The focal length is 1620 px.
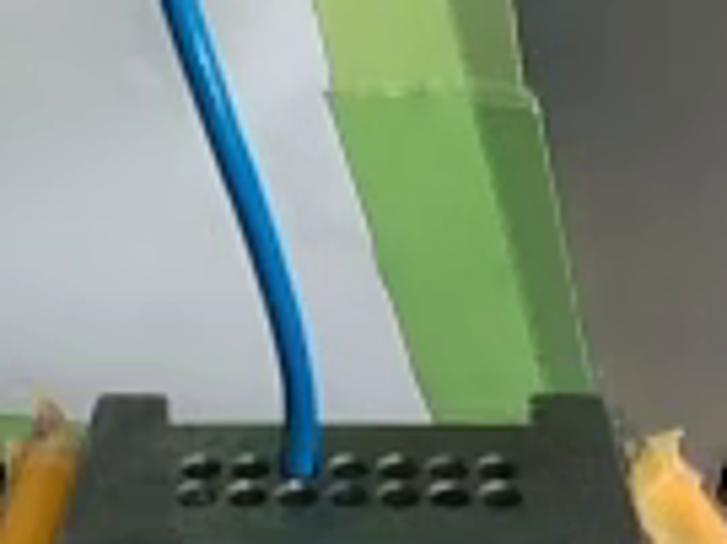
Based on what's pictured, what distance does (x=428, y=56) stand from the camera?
0.310 meters

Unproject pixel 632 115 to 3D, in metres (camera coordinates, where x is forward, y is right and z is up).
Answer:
(0.304, 0.050, 0.029)

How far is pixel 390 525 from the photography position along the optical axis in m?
0.112

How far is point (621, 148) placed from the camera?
31.1 centimetres

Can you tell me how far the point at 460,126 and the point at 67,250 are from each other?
0.399ft

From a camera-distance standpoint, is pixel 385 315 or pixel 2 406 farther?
pixel 2 406

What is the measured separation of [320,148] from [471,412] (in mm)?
85

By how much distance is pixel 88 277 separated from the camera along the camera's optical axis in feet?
1.318

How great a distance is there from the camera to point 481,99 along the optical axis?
12.33 inches

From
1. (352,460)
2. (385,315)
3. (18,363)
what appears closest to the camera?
(352,460)

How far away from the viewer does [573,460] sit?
4.74 inches

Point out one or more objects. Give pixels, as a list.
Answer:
- blue cable (212, 88)

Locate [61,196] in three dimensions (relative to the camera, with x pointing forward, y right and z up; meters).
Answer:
(0.383, -0.072, 0.018)

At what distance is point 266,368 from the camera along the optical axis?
0.404 m

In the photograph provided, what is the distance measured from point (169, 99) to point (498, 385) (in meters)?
0.102

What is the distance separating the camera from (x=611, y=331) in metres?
0.350

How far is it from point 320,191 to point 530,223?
0.151ft

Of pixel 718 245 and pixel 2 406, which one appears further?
pixel 2 406
